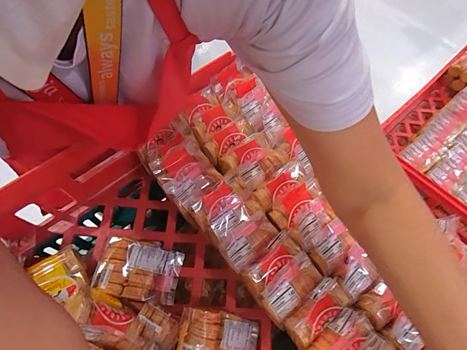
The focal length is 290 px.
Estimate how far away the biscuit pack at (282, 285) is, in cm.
39.7
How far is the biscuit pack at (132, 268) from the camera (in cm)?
45.0
